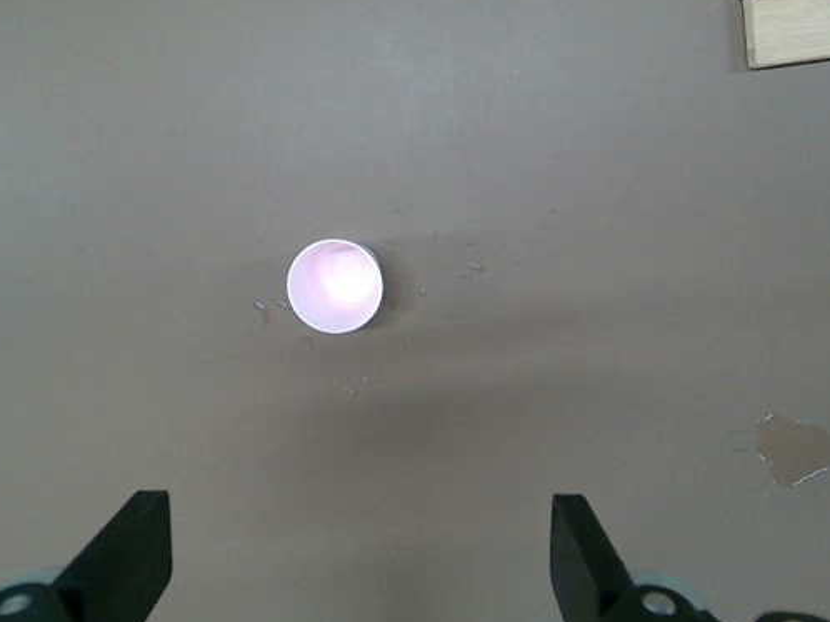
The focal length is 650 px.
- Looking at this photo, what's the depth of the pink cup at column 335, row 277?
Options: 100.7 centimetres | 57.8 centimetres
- 57.8 centimetres
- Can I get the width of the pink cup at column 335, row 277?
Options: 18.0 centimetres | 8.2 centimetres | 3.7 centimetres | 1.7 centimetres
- 8.2 centimetres
